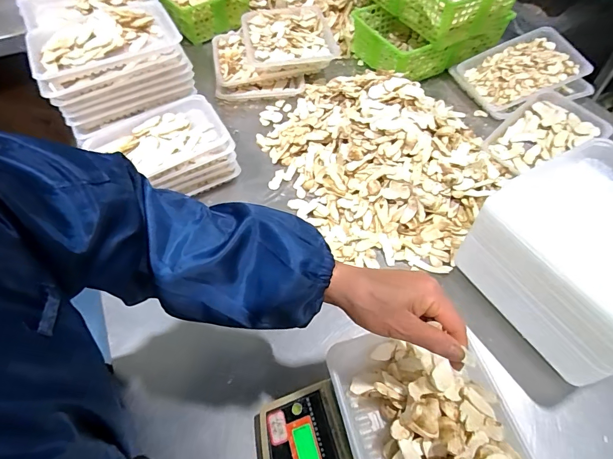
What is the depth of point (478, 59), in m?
0.81
